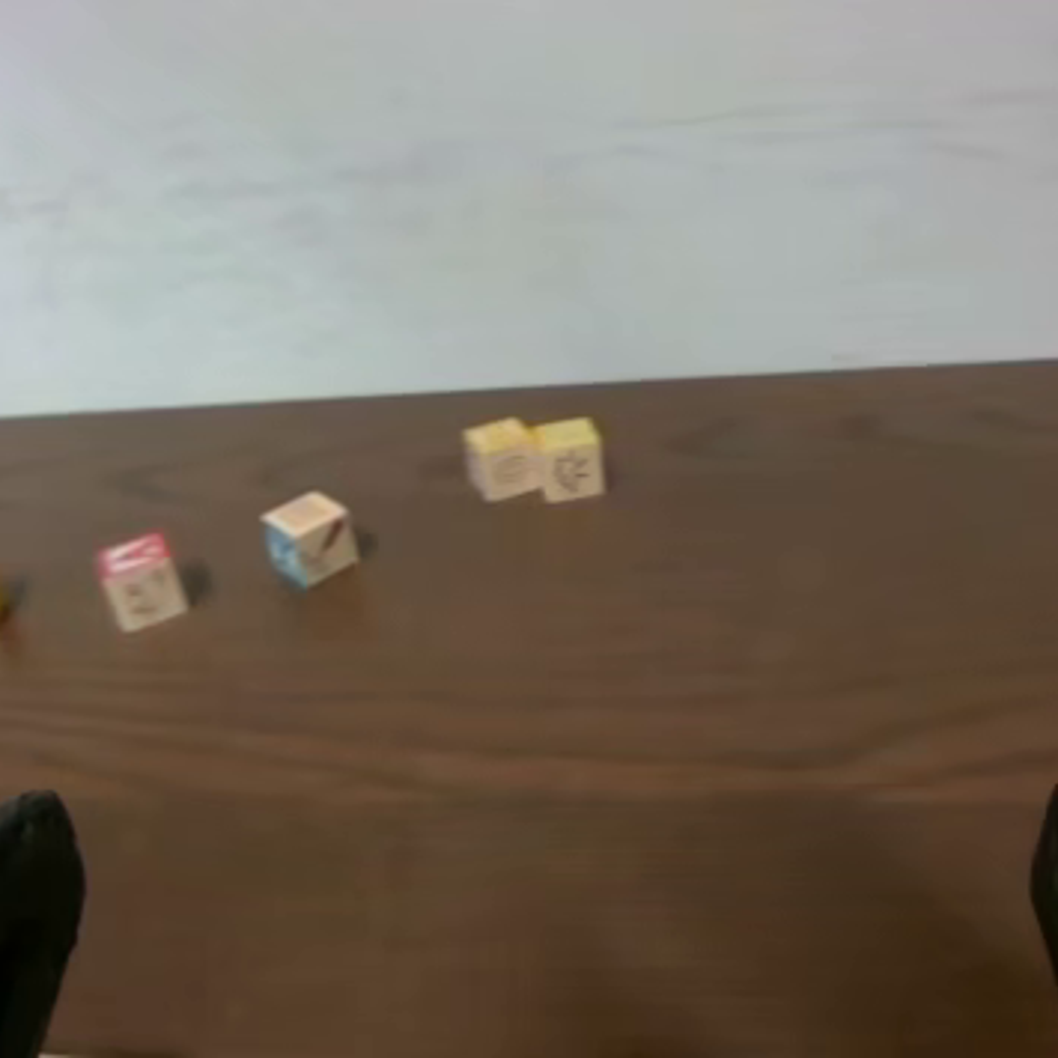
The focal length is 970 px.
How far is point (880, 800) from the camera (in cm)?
30.7
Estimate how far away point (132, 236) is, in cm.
59.9
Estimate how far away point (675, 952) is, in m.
0.270
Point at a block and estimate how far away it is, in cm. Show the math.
Position in the image: (311, 523)
Edge pixels: (271, 558), (351, 518)
Size in pixels = sqrt((351 - 271)^2 + (558 - 518)^2) = 89 px
Physical size: about 4.1 cm
Depth = focal length * physical size / size in pixels = 970 * 4.1 / 89 = 44.7 cm
